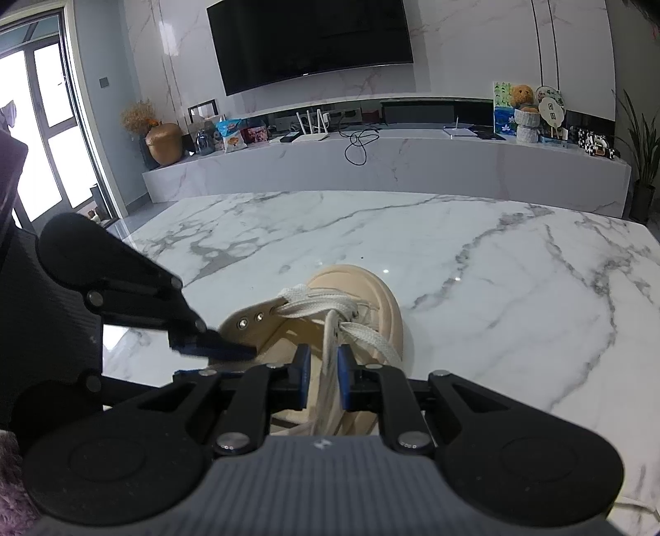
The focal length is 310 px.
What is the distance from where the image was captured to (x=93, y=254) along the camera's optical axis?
4.77 inches

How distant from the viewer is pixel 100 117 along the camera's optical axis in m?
1.947

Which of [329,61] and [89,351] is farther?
[329,61]

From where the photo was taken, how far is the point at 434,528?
0.101 feet

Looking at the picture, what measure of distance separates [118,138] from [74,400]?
301.2 centimetres

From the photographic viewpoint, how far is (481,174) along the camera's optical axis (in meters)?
1.336

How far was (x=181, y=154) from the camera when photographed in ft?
7.426

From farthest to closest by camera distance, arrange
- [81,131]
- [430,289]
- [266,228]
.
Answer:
[81,131]
[266,228]
[430,289]

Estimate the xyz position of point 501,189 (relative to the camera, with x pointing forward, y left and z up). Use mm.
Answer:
(1330, -897, 445)

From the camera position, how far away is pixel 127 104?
209.0 centimetres

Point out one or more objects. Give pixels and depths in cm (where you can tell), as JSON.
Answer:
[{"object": "wall TV", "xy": [309, 37], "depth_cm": 134.2}, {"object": "white marble table", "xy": [515, 288], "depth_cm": 31.1}, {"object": "marble console", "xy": [412, 161], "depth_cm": 145.2}, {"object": "teddy bear", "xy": [524, 93], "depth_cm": 110.9}, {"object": "brown vase", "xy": [164, 142], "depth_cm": 207.2}, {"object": "potted plant", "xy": [641, 149]}]

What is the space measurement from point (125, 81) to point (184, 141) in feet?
3.229

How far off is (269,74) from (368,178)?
0.902m

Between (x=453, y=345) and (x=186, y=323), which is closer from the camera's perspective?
(x=186, y=323)

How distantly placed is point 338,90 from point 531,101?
1.105m

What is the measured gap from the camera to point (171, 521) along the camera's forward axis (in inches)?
1.19

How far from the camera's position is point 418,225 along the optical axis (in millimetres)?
462

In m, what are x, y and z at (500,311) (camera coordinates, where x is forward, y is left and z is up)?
(0.289, -0.187, -0.036)
